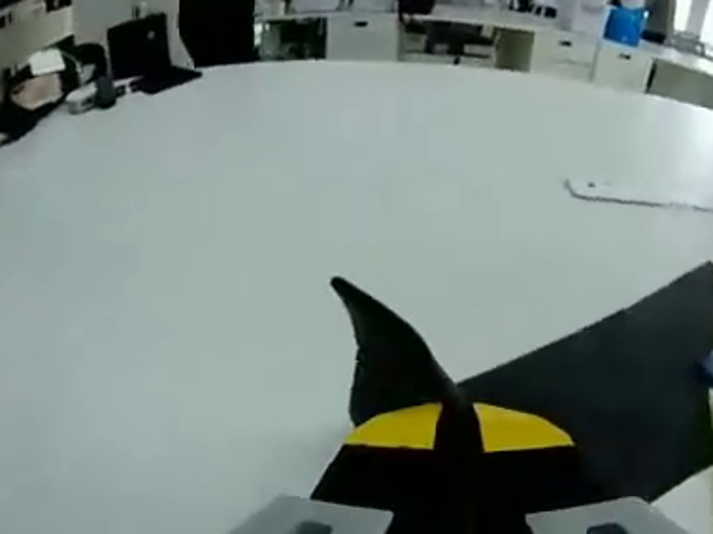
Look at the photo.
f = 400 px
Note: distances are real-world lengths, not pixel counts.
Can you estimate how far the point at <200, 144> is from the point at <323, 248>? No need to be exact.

325 mm

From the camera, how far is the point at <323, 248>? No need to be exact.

350 mm

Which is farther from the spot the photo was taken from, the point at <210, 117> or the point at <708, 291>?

the point at <210, 117>

